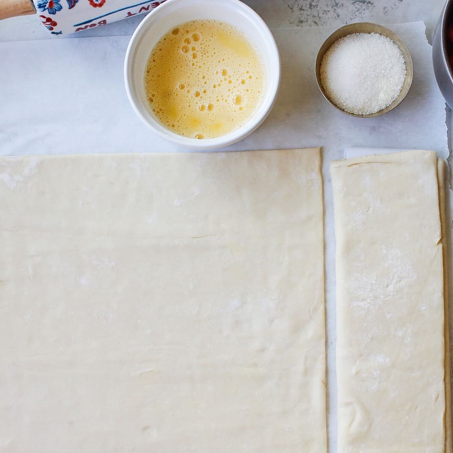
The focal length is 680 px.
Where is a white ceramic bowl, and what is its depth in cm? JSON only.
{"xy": [191, 13], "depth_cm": 46.2}
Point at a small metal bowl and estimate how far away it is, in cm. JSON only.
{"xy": [367, 30], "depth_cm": 47.8}
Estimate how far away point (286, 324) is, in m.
0.484
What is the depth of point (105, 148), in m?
0.500
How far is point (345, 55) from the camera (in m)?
0.468
